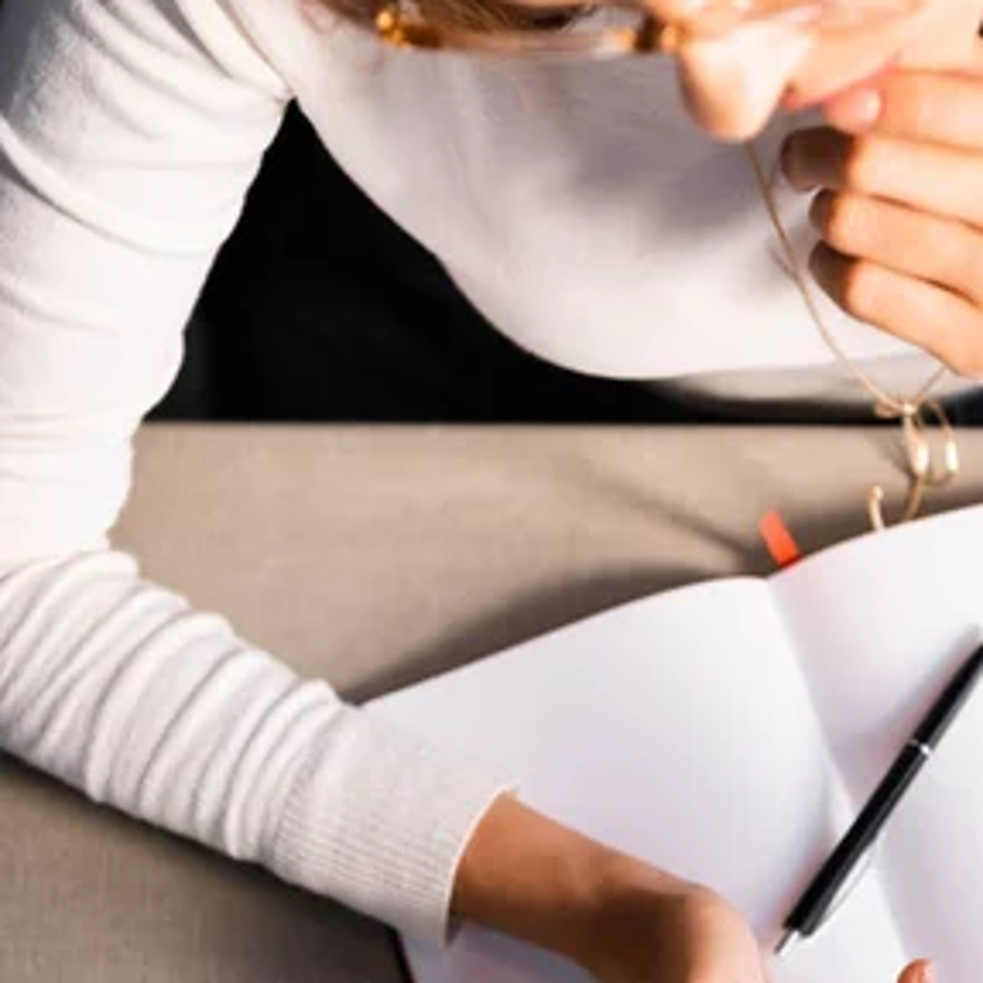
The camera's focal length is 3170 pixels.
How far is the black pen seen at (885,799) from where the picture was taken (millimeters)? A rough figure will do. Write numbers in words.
one thousand sixty-two millimetres
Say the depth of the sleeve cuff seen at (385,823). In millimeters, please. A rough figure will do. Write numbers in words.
one thousand fifty-two millimetres
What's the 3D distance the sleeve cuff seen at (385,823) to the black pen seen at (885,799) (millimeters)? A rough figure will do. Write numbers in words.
one hundred sixty-seven millimetres
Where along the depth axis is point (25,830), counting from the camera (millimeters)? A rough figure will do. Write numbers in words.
one thousand eighty-five millimetres
